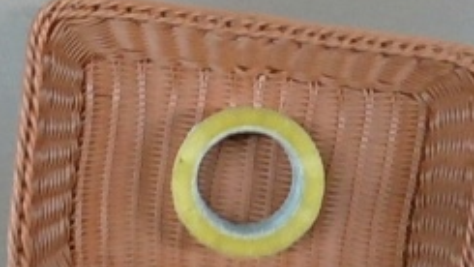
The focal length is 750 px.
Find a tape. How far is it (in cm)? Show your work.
Location: (254, 238)
Edge pixels: (171, 181), (324, 181)
Size in the image = 324 - 171 = 153 px
Real size ≈ 11.3 cm
Depth = focal length × real size / size in the image = 750 × 11.3 / 153 = 55.4 cm
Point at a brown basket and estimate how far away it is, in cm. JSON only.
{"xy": [399, 113], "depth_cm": 59.9}
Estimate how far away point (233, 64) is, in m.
0.586
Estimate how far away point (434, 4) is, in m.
0.593
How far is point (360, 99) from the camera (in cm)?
59.8
